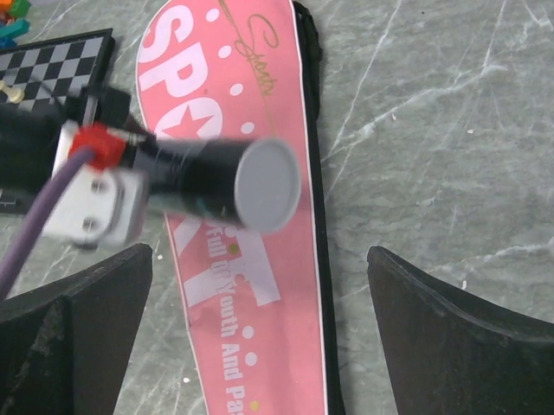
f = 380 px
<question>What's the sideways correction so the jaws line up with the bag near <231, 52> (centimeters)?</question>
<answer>4.8 centimeters to the left</answer>
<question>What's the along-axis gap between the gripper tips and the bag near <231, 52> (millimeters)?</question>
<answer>377 millimeters</answer>
